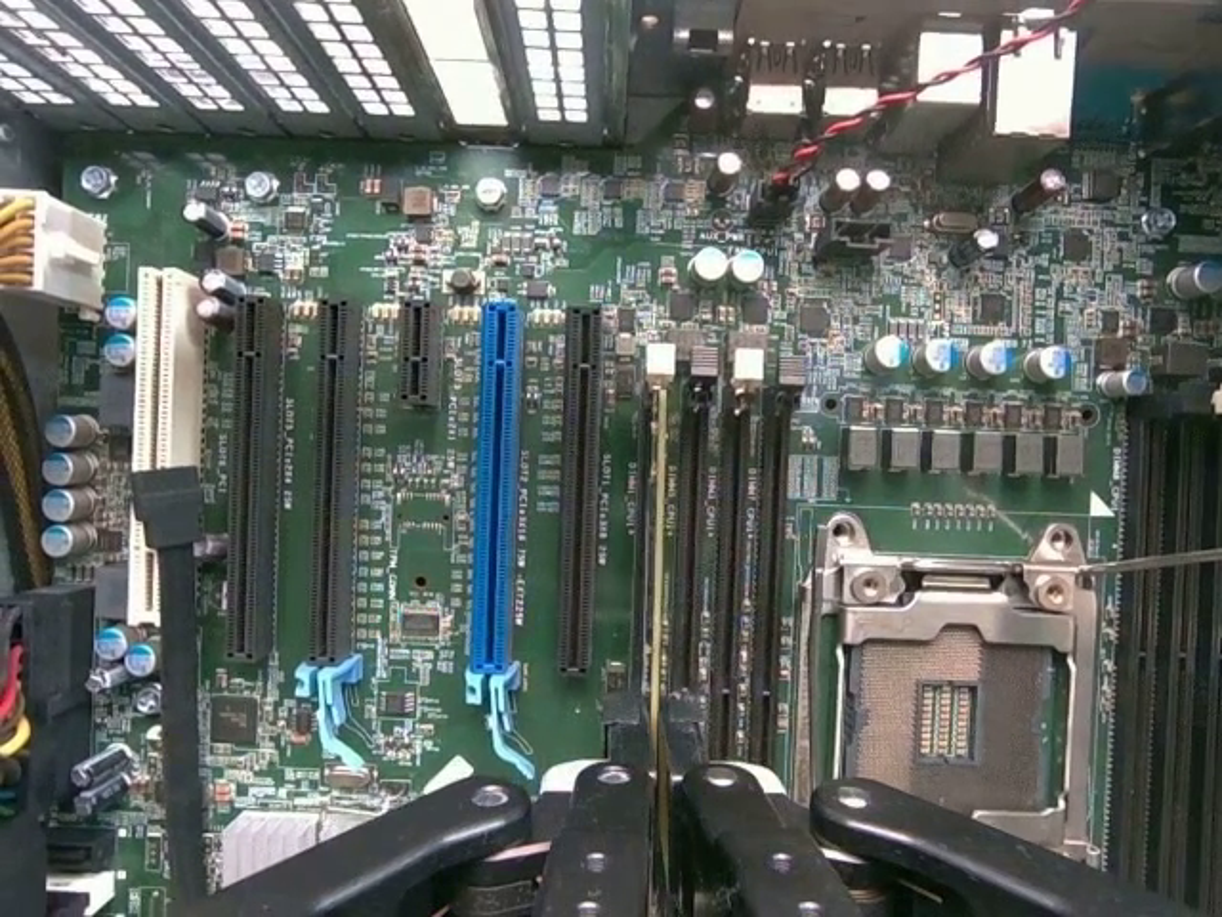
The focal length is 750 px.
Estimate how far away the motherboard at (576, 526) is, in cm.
19.0
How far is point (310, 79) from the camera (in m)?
0.162
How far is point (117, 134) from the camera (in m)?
0.191
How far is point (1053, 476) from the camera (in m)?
0.192
